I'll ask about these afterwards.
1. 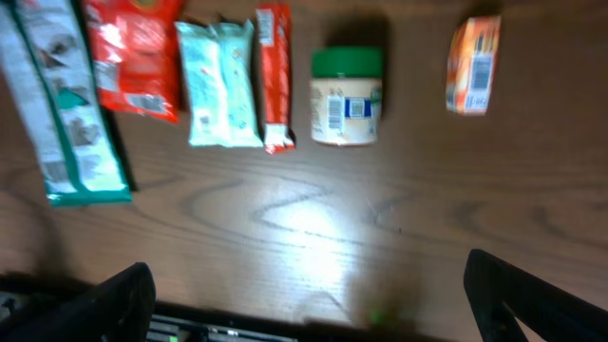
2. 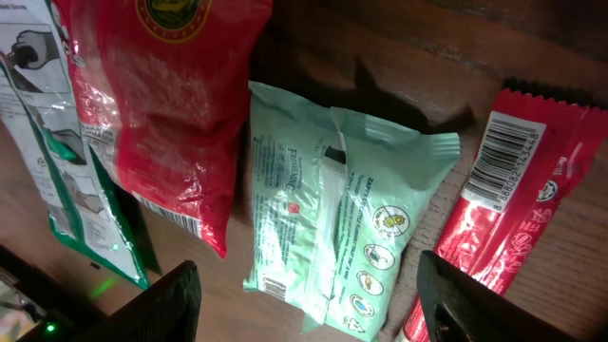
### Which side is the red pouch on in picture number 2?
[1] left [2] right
[2] right

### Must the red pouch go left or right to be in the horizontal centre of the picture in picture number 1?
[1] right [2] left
[1] right

